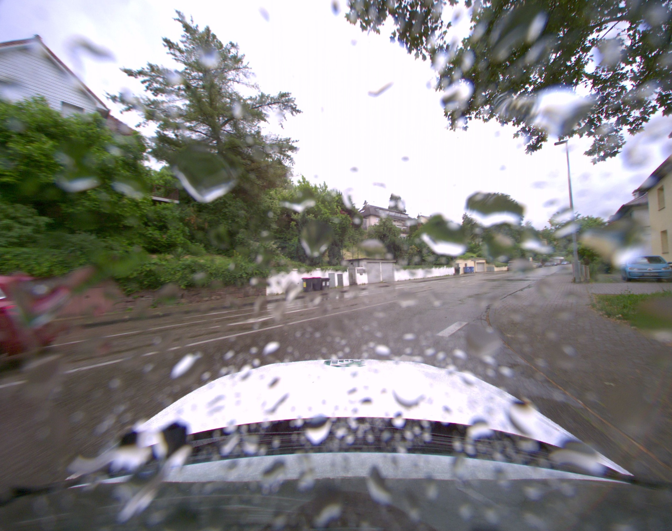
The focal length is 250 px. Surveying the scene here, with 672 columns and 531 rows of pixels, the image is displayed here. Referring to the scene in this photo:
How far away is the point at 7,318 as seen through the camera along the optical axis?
4.06 metres

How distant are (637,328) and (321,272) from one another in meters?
17.3

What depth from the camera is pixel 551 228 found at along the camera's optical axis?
1118 inches

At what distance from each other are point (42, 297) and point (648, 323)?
1130 centimetres

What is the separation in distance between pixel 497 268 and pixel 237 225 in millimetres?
60636

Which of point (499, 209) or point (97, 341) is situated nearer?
point (97, 341)

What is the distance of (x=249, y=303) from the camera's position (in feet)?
43.5

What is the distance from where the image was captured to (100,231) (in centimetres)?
1286

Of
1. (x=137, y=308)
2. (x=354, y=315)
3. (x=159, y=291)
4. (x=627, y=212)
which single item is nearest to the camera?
(x=354, y=315)

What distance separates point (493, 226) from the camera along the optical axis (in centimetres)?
7235

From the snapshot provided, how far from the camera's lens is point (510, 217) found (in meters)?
73.2

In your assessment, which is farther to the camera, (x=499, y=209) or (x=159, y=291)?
(x=499, y=209)

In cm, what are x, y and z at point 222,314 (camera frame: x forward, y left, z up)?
(1411, 665, -277)

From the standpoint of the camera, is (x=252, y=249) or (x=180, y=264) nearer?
(x=180, y=264)

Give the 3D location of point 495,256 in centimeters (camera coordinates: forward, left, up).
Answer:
(5897, -3618, 179)

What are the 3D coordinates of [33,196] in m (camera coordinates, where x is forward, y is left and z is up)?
(13.26, 16.19, 3.51)

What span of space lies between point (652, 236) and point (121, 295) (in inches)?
1368

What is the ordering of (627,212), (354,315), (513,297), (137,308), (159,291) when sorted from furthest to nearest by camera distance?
(627,212), (159,291), (137,308), (513,297), (354,315)

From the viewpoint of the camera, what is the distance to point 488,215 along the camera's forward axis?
74274 mm

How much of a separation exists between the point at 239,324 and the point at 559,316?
826 centimetres

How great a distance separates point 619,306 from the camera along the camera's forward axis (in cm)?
637

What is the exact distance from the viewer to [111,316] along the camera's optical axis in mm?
10455

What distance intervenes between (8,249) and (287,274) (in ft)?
39.6
